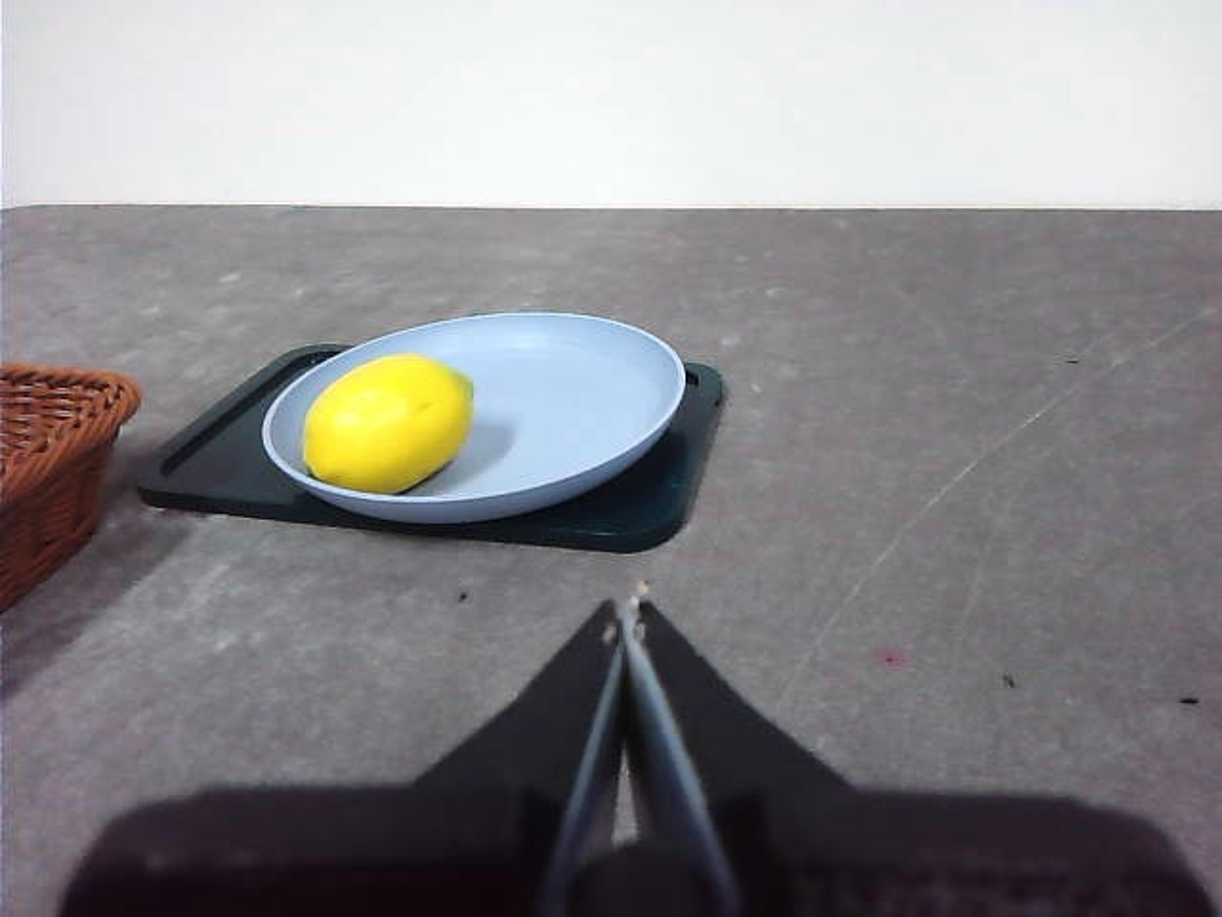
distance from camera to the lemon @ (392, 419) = 35.2 centimeters.
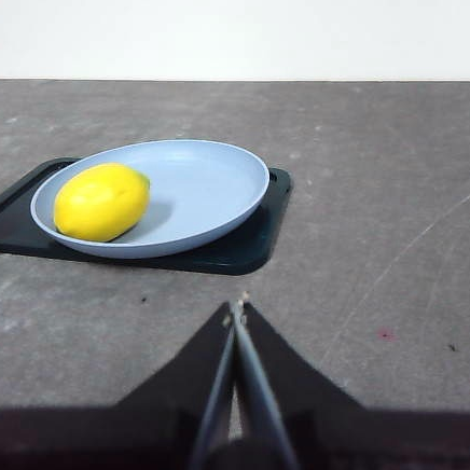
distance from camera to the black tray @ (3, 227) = 41.7 centimeters.
